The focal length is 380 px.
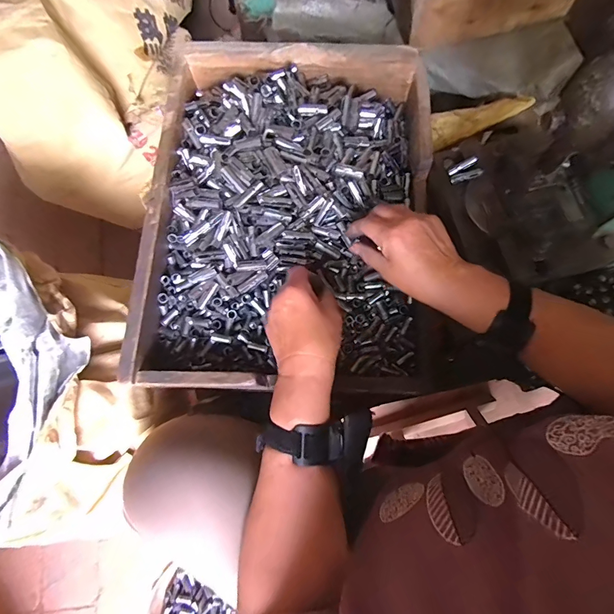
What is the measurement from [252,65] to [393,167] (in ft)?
0.76

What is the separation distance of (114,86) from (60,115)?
5.16 inches

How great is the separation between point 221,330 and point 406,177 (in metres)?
0.32

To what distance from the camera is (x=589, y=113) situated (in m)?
0.33

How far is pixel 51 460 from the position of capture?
1.337 ft

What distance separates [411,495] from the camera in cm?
34.4

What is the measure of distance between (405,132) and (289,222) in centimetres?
23.1

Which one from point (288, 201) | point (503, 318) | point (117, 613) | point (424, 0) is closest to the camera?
point (503, 318)

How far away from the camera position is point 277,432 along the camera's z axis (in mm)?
354

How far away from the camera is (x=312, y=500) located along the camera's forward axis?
33.2 centimetres

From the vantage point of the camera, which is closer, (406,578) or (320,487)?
(406,578)

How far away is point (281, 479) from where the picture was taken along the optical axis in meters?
0.34

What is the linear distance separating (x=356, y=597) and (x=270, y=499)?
100 millimetres

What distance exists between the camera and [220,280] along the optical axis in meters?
0.46

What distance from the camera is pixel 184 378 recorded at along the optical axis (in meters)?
0.41

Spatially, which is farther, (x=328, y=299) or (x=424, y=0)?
(x=424, y=0)

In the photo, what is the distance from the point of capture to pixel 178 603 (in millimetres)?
605

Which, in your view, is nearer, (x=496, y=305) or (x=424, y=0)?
(x=496, y=305)

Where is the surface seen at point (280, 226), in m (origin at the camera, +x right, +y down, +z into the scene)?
(-0.032, -0.099, 0.463)

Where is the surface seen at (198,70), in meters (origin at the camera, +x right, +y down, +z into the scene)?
(-0.148, -0.324, 0.518)

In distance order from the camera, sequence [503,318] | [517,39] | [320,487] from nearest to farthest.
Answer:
[320,487]
[503,318]
[517,39]

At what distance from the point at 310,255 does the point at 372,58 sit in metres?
0.26

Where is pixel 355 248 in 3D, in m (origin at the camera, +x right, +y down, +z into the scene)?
(0.057, -0.070, 0.448)
